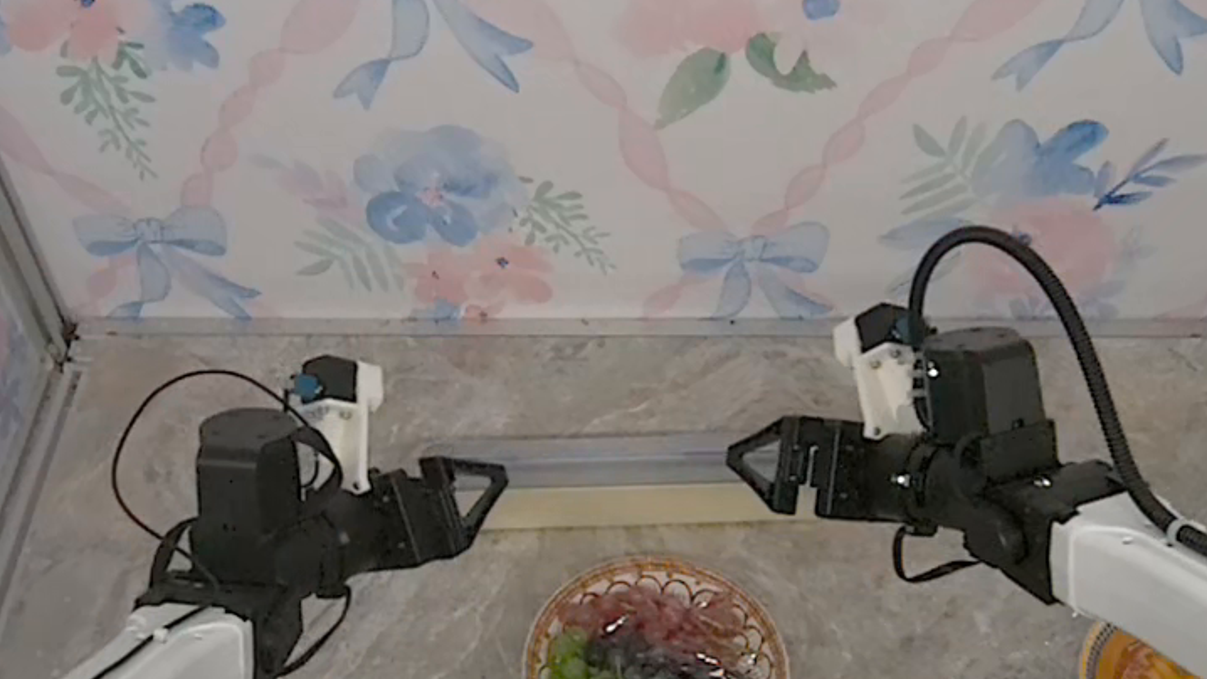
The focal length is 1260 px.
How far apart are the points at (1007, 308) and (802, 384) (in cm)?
24.0
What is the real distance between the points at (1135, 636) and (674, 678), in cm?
37.7
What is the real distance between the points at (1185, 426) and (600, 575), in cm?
58.1
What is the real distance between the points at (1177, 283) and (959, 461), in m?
0.61
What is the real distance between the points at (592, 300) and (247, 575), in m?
0.59
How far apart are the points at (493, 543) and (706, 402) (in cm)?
25.5
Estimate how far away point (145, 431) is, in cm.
116.2
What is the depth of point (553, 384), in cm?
120.0
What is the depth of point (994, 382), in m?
0.73
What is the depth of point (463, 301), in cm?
125.3
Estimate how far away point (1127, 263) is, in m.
1.22
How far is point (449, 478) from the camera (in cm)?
82.0
